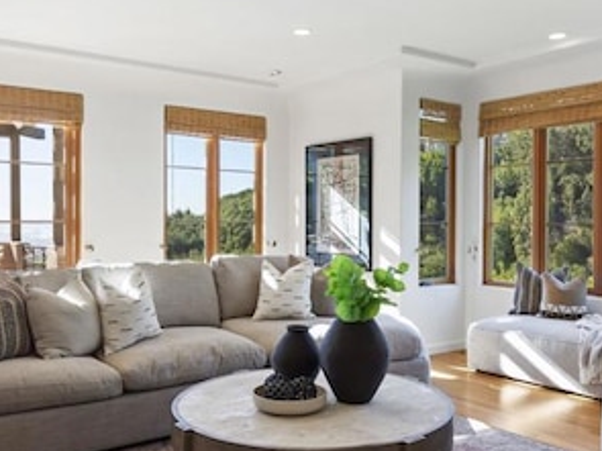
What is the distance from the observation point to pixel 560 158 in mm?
5570

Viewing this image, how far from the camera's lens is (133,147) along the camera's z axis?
19.7ft

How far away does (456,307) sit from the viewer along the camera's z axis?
6124 millimetres

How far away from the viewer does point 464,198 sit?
20.3 ft

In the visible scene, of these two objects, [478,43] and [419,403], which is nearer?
[419,403]

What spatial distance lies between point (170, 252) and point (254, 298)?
1720 mm

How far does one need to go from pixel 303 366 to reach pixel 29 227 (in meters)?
3.72

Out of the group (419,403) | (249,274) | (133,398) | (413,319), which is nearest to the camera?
(419,403)

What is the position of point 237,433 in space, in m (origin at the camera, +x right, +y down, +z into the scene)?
(-0.23, 0.75, 2.35)

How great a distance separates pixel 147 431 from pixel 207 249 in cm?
313

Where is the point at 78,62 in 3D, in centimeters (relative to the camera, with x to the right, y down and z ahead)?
(-185, -135, 559)

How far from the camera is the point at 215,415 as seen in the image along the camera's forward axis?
8.38 ft

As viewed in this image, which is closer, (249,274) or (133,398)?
(133,398)

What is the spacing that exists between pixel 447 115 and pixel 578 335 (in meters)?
2.40

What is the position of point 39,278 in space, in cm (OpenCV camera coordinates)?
(-151, 31, 385)

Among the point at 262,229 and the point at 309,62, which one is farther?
the point at 262,229

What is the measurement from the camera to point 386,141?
5.78m

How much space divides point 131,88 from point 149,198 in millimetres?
1003

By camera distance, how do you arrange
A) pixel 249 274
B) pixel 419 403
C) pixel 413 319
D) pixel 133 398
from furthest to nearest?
1. pixel 413 319
2. pixel 249 274
3. pixel 133 398
4. pixel 419 403

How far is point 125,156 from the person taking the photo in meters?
5.98

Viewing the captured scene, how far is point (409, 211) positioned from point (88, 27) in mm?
2945

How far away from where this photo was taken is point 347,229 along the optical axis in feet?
20.3

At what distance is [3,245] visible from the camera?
17.9 ft
